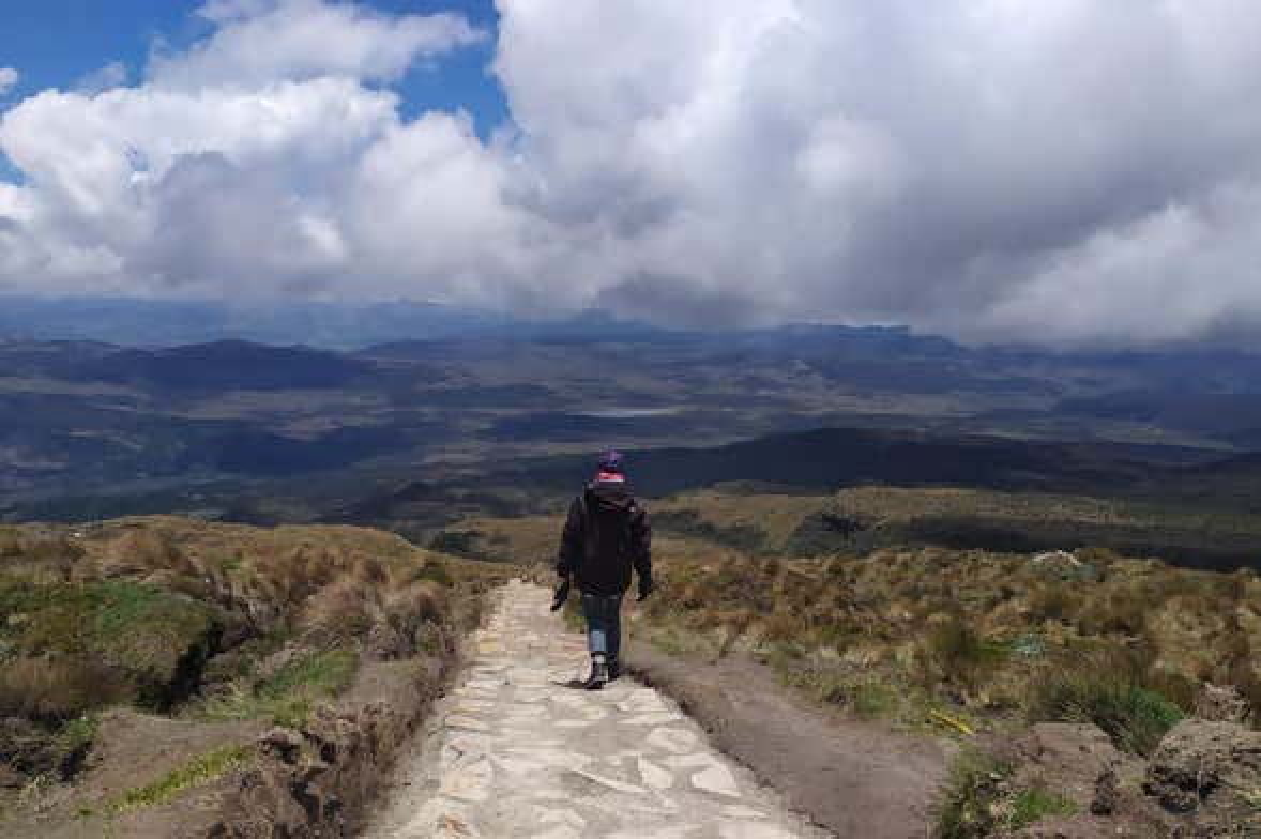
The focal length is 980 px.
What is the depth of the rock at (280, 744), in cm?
696.9
